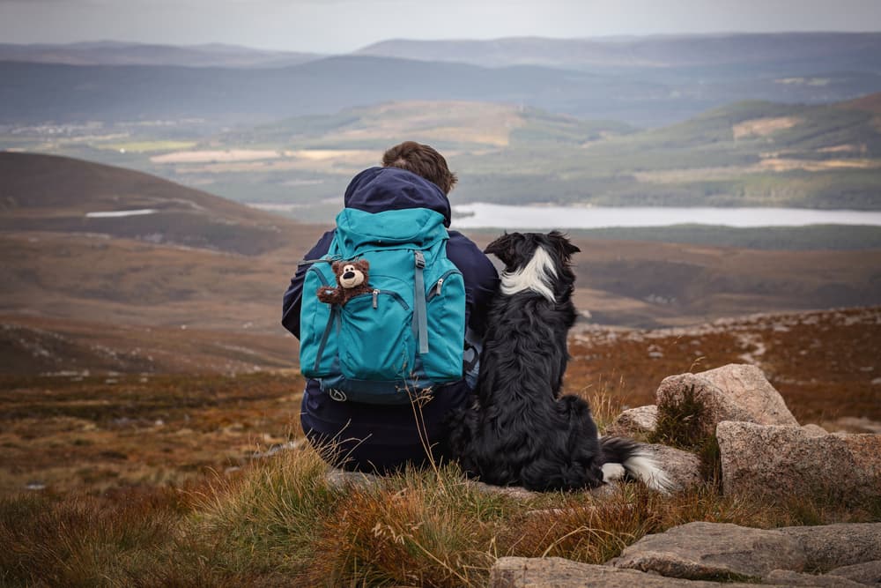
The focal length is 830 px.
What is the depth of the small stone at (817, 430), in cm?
593.9
